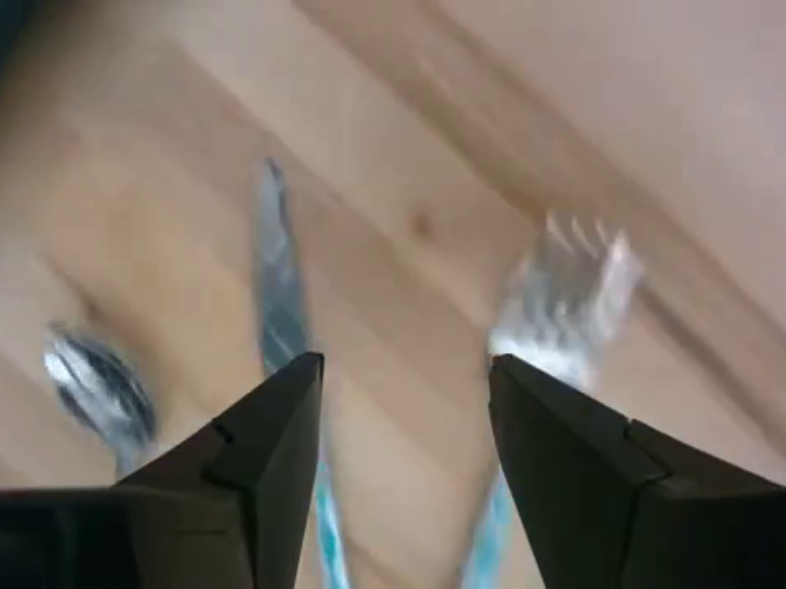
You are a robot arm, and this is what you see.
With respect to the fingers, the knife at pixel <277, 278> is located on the left.
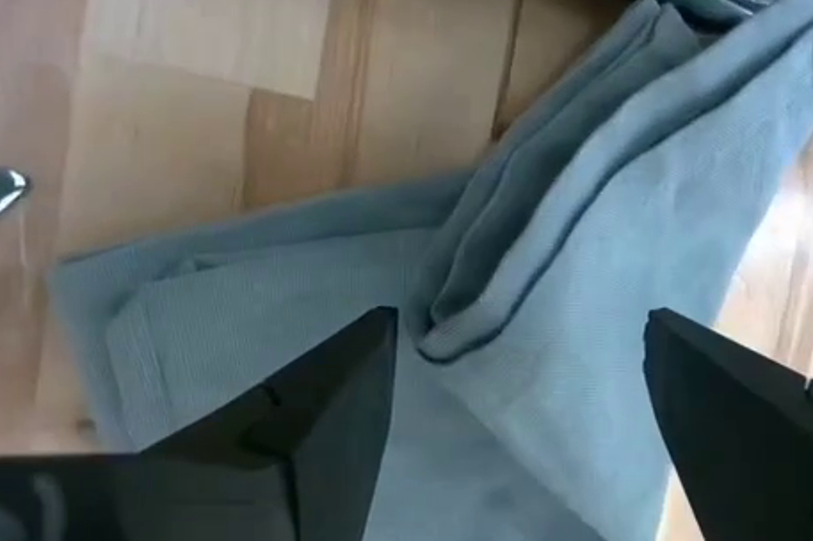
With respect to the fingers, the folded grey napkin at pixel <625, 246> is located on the right.
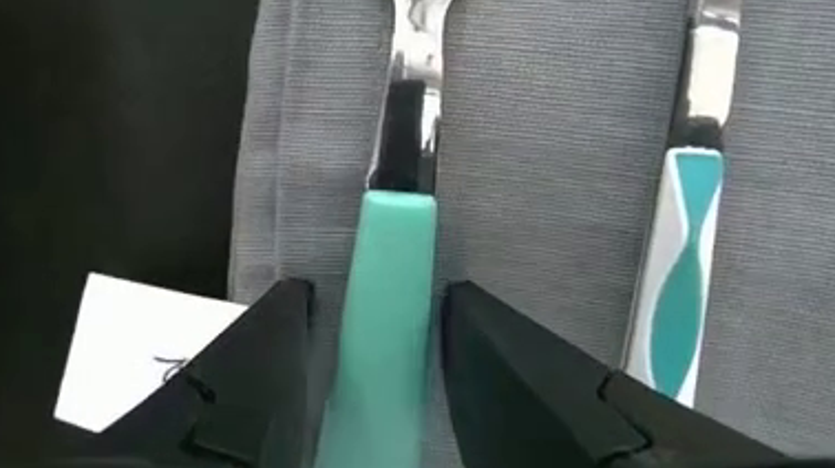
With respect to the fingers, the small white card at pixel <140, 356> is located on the left.
